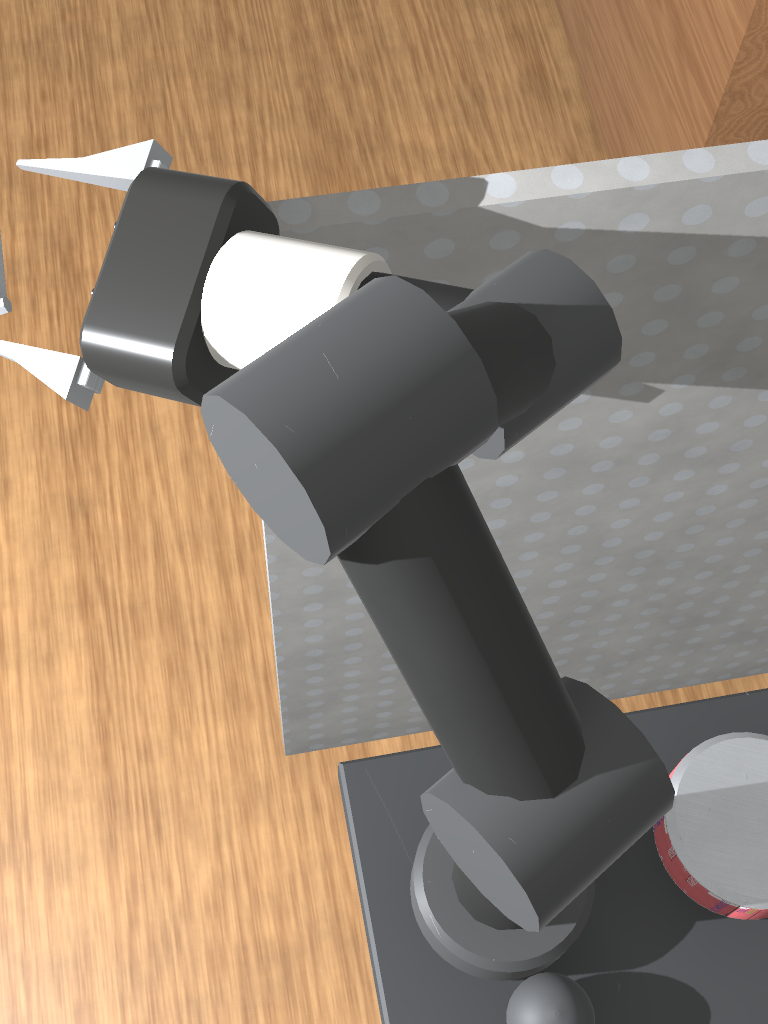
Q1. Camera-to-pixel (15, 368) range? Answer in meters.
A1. 1.73 meters

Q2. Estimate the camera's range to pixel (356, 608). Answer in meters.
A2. 1.17 meters

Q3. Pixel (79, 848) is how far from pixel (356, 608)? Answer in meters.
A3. 0.50 meters

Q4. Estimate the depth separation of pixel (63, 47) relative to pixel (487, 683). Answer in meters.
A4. 1.52 meters

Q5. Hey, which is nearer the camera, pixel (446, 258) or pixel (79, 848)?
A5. Pixel (446, 258)

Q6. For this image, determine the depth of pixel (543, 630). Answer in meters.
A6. 1.31 meters

